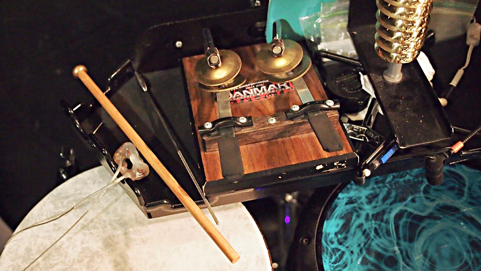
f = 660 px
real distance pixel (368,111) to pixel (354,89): 1.3 inches
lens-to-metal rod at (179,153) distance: 33.7 inches
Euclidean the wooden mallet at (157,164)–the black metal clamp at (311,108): 7.9 inches
